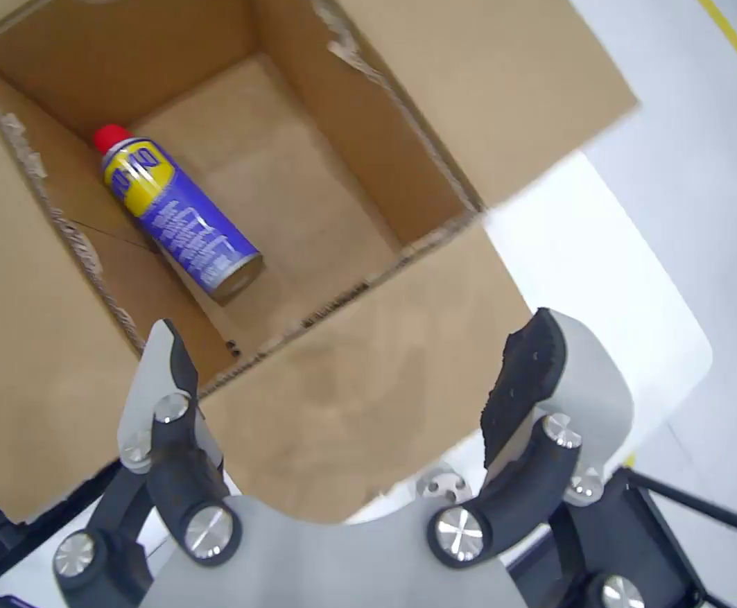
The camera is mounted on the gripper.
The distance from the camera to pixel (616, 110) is 21.4 cm.
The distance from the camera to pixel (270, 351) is 20.4 cm.
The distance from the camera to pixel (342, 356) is 21.0 cm.
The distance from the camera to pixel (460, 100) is 21.4 cm.
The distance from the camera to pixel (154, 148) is 29.0 cm.
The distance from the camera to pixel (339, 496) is 21.4 cm.
